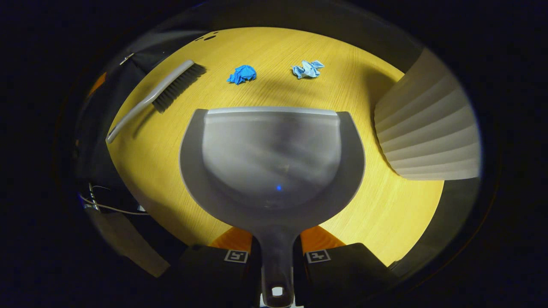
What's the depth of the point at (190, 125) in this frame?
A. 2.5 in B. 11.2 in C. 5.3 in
C.
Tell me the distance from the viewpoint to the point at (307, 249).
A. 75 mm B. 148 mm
A.
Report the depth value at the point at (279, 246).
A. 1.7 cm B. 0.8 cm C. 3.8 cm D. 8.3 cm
D.
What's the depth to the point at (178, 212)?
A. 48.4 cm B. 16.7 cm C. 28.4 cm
B.
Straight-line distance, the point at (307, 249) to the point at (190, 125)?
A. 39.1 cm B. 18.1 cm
B.
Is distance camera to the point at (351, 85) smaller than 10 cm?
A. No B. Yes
A.
